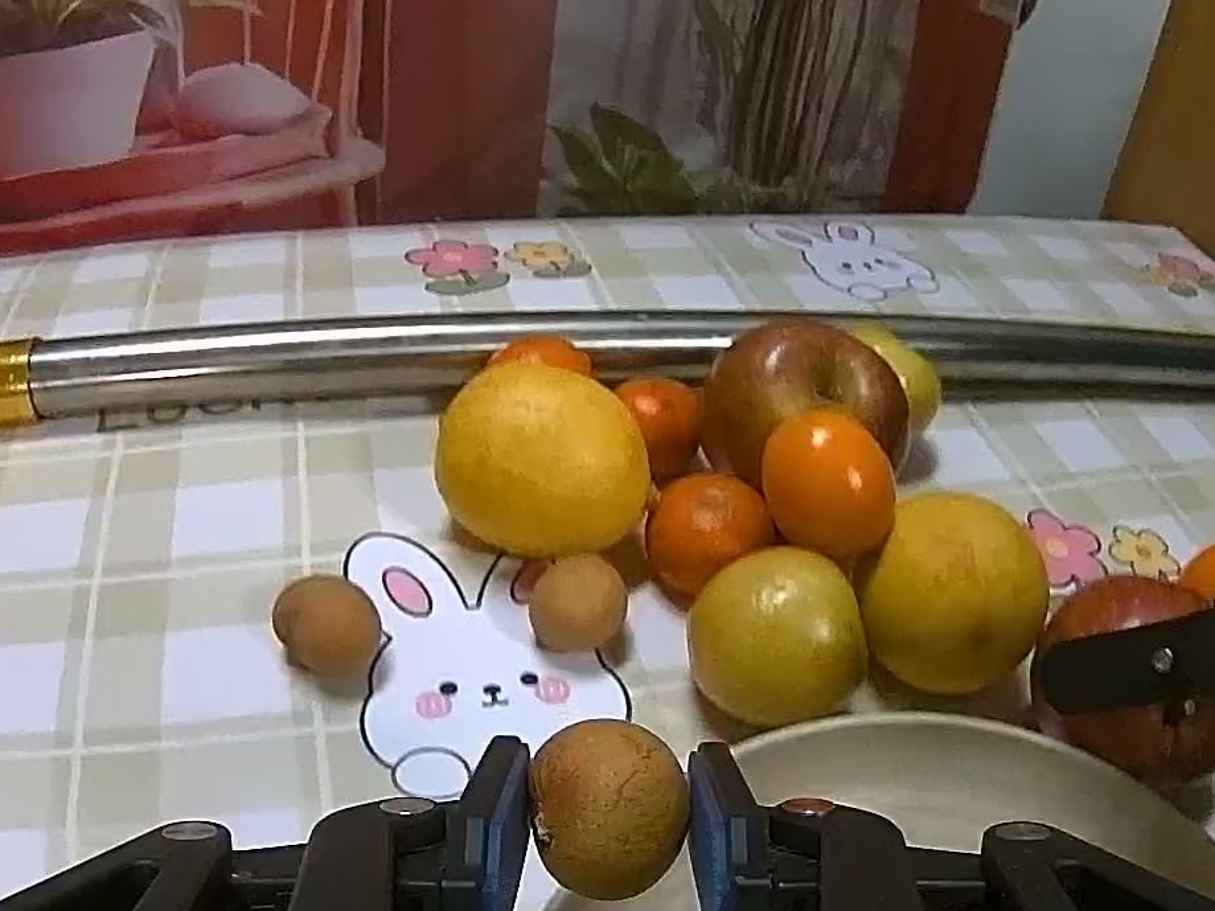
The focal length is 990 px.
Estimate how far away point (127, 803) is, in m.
0.218
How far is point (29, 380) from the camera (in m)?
0.302
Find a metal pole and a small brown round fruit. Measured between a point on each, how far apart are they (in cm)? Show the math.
Metal pole: at (623, 343), depth ≈ 35.0 cm
Small brown round fruit: at (610, 819), depth ≈ 14.0 cm
Offset in the image plane ≈ 10.8 cm
Depth offset = 35.0 - 14.0 = 21.0 cm
Total distance = √(offset in the image plane² + depth offset²) = √(10.8² + 21.0²) = 23.6 cm
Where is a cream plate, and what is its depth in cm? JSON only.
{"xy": [901, 768], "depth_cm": 23.0}
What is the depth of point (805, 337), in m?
0.293
